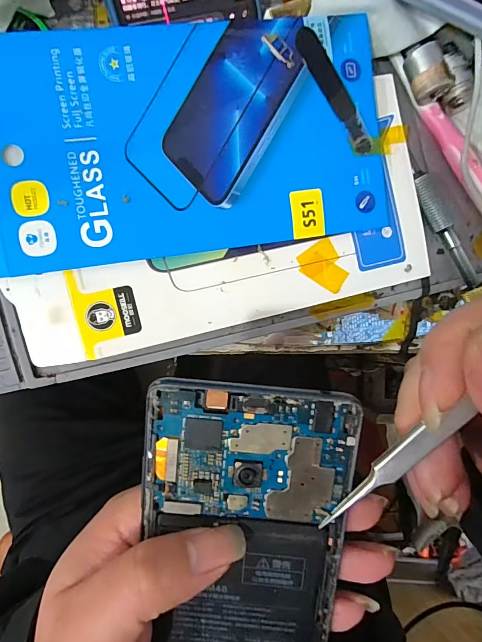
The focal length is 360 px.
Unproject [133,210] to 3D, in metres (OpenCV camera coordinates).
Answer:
(-0.056, -0.056, 0.185)

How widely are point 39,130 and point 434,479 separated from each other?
0.739 ft

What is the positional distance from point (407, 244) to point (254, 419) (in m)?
0.156

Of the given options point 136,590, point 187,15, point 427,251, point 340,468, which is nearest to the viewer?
point 136,590

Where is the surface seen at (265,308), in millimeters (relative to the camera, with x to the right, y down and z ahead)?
(13, -7, 206)

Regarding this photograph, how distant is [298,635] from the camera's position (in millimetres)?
142

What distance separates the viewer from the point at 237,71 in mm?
195

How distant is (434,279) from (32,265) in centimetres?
23.1

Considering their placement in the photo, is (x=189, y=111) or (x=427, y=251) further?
(x=427, y=251)

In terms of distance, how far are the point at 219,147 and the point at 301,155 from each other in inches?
1.77

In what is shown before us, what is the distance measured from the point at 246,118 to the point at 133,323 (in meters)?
0.124

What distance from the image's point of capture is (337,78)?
0.206 m

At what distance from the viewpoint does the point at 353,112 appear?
208mm

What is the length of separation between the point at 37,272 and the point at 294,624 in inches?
7.59

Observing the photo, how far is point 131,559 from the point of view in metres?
0.117

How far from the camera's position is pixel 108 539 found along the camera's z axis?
0.444 ft

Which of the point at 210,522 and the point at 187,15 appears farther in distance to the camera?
the point at 187,15

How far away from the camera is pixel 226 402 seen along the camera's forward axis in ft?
0.422

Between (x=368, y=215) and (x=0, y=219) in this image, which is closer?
(x=0, y=219)

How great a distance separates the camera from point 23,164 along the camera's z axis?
0.175m

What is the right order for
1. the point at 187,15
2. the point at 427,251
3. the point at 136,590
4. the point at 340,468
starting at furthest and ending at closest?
the point at 427,251 → the point at 187,15 → the point at 340,468 → the point at 136,590

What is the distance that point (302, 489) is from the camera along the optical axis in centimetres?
13.3

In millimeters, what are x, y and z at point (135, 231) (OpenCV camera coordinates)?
(-55, -46, 186)
